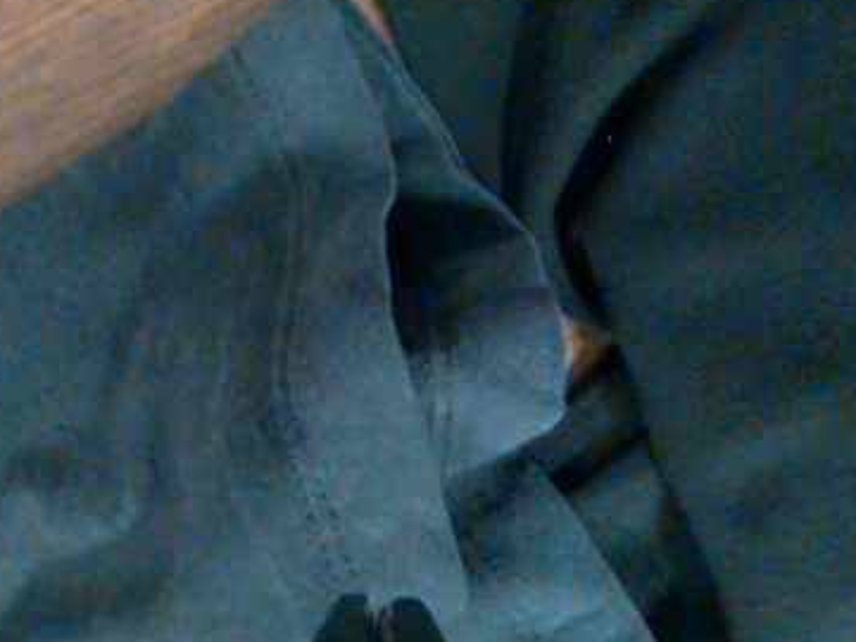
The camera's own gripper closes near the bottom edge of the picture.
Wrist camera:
1. To aim at the dark cloth at pixel <797, 120>, where should the TCP go, across and up or down, in m?
right by 0.077, up by 0.051
